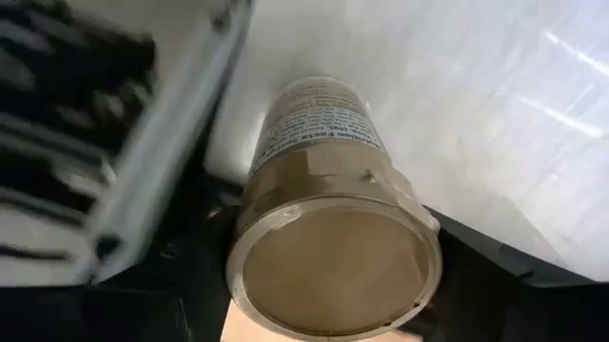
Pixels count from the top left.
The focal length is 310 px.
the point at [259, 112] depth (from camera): 0.196 m.
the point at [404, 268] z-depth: 0.083 m.
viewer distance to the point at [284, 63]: 0.181 m.
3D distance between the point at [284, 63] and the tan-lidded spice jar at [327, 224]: 0.130 m.
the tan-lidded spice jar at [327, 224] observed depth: 0.078 m.
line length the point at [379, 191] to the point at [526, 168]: 0.187 m.
